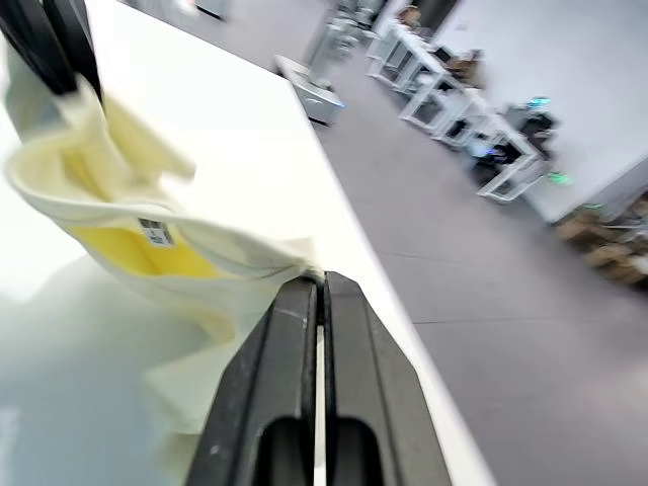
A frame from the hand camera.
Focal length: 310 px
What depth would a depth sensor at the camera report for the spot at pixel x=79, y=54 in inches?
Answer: About 5.1 in
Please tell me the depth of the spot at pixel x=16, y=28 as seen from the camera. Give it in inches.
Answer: About 4.4 in
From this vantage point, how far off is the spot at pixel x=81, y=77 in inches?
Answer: About 5.3 in
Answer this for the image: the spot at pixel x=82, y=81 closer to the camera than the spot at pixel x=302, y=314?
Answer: No
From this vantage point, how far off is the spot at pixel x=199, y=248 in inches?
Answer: About 4.2 in
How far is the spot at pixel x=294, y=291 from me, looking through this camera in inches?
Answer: About 3.2 in
